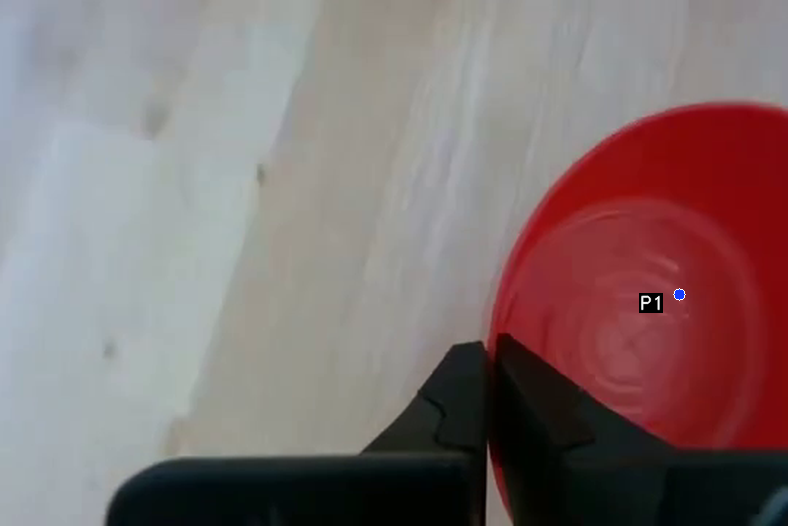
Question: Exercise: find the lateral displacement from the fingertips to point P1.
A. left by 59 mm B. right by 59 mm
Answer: B

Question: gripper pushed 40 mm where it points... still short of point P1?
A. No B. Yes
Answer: A

